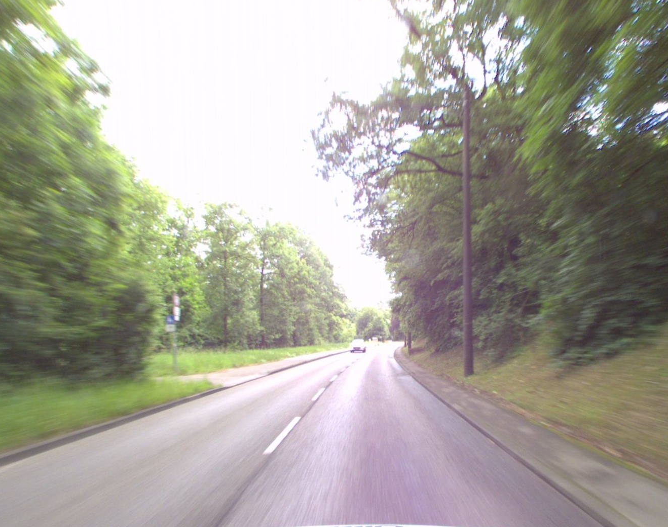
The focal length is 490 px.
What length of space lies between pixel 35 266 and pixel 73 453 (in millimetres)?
5505

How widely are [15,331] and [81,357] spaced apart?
1.77 metres

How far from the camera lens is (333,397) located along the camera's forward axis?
12.9 metres

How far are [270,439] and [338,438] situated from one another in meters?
1.06

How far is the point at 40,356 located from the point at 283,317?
45.6 m

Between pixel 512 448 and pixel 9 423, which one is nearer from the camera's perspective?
pixel 512 448

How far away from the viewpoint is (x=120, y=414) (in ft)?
31.5

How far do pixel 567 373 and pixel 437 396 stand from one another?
3379 millimetres

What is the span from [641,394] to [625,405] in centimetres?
33

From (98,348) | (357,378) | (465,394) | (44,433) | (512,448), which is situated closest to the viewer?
(512,448)

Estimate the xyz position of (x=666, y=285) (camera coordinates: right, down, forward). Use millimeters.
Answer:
(7532, 494, 10839)

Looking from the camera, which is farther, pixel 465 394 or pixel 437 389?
pixel 437 389

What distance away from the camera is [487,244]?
21.6 metres

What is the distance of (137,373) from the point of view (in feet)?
45.9

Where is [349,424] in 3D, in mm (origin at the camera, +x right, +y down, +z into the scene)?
(305, 2932, 8735)

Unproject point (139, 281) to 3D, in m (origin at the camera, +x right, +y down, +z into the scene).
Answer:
(-5.28, 0.53, 13.71)

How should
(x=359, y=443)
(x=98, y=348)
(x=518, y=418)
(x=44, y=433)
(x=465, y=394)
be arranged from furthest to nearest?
(x=98, y=348) → (x=465, y=394) → (x=518, y=418) → (x=44, y=433) → (x=359, y=443)

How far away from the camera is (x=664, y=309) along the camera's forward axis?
9.58 m

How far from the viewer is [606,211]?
10.2m

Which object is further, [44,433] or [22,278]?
[22,278]

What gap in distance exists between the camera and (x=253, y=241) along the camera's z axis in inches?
1633

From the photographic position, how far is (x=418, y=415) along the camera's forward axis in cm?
957

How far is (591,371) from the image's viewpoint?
9404 millimetres
